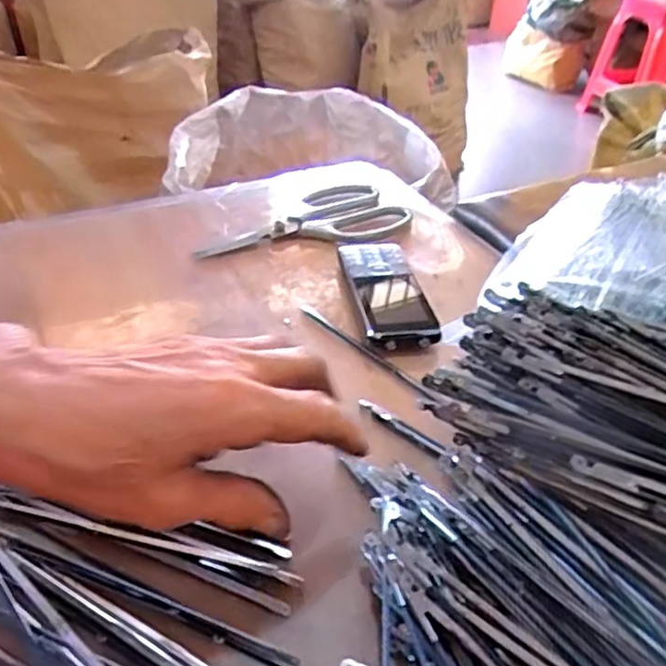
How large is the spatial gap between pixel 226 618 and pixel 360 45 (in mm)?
1792

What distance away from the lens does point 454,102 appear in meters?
2.033

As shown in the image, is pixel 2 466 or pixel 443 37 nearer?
pixel 2 466

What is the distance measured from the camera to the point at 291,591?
1.007 feet

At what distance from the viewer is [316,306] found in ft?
1.604

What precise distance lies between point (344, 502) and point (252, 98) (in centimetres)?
70.8

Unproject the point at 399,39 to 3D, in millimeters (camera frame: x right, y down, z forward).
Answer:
(191, -845, 1873)

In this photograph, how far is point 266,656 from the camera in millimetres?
283

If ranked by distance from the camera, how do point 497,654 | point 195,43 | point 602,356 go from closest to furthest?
point 497,654 < point 602,356 < point 195,43

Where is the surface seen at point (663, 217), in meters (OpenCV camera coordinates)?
(0.235, -0.082, 0.476)

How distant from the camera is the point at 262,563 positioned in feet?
1.033

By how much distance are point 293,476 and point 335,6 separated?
177.0 cm

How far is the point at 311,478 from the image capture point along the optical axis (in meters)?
0.365

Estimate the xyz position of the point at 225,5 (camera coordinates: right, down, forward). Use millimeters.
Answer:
(-294, -898, 1761)

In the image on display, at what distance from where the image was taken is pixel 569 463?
0.947 feet

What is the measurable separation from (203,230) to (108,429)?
0.356 m

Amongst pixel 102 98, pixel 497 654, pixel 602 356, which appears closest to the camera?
pixel 497 654

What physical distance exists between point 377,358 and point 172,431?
0.231 meters

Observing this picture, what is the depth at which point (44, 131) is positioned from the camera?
840 millimetres

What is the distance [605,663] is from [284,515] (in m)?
0.133

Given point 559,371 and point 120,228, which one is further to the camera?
point 120,228

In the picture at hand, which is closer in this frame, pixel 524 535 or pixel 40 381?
pixel 40 381

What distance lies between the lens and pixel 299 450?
37.4 cm
